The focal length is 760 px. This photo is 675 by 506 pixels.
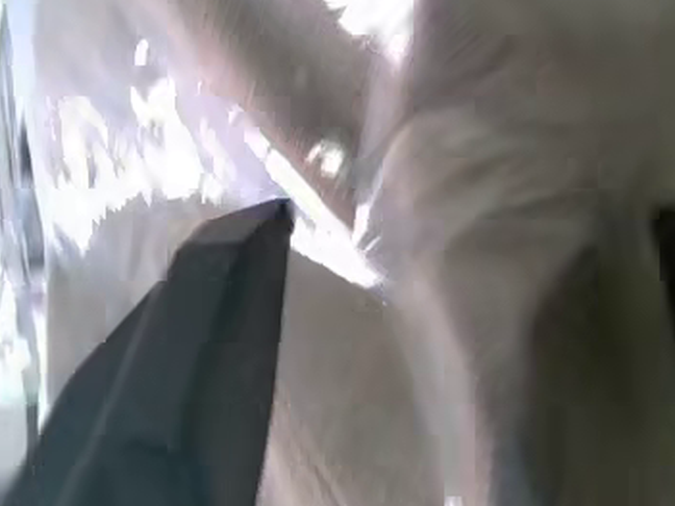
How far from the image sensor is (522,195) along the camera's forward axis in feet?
0.338

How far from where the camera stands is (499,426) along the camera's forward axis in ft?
0.317

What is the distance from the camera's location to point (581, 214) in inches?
3.92

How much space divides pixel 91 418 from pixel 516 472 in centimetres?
5.2

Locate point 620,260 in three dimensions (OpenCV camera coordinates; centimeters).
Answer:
(3.7, 0.1, 9.7)

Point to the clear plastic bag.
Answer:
(374, 14)

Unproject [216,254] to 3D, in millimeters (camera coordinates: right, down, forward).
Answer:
(-12, 0, 80)

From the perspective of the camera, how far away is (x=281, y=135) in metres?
0.133

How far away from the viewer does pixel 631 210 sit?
0.318 feet

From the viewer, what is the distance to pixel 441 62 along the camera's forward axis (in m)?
0.107

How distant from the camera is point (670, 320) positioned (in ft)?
0.304

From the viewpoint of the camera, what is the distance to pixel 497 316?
0.330 feet
